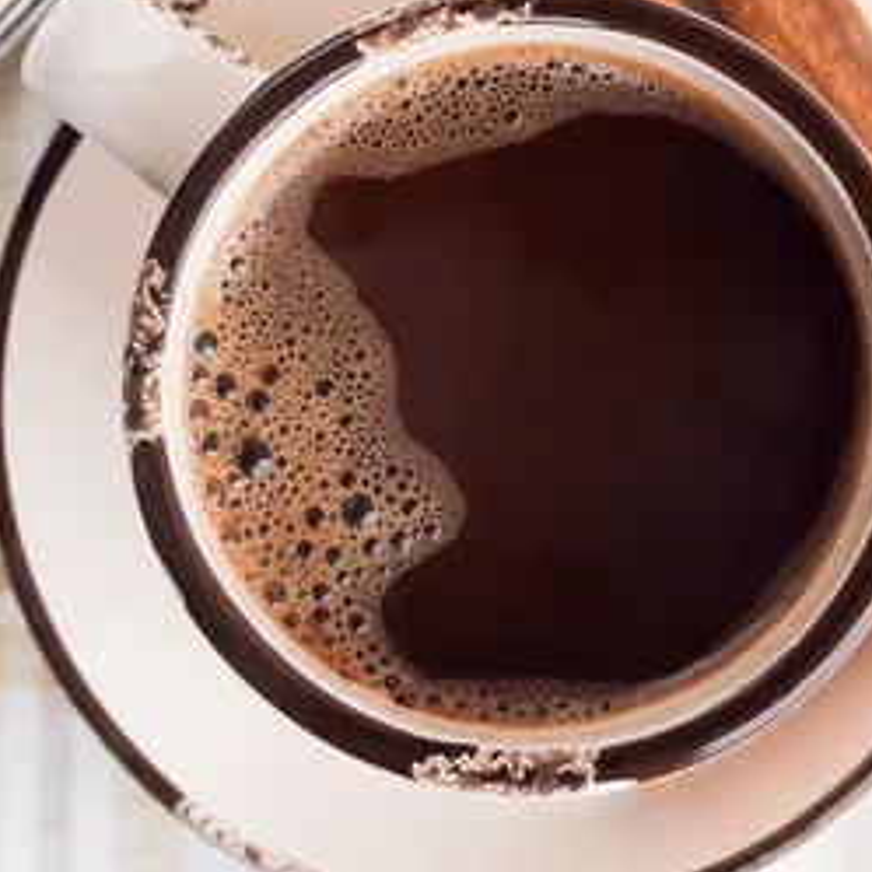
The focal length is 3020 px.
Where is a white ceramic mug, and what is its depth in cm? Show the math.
Position in the image: (208, 183)
Edge pixels: (54, 15), (859, 632)
Size in pixels = √((859 - 54)² + (632 - 15)²) = 1014 px
Real size ≈ 11.6 cm
Depth = focal length · real size / size in pixels = 3020 · 11.6 / 1014 = 34.5 cm
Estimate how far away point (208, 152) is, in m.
0.342
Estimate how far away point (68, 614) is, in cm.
39.4
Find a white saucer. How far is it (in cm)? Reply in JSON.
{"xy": [215, 709], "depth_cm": 39.3}
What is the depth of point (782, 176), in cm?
35.2
